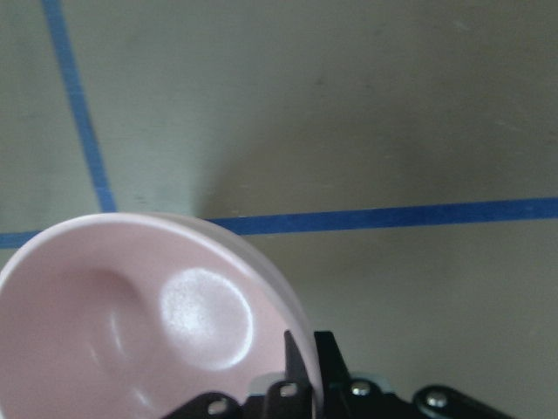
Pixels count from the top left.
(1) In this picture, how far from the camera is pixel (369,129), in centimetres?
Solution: Around 18.2 cm.
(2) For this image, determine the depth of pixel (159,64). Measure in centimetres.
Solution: That's 19.0 cm.
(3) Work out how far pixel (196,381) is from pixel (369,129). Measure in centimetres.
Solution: Somewhere around 13.2 cm.
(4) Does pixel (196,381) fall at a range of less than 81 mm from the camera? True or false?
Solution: False.
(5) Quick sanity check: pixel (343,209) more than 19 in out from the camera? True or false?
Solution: False.
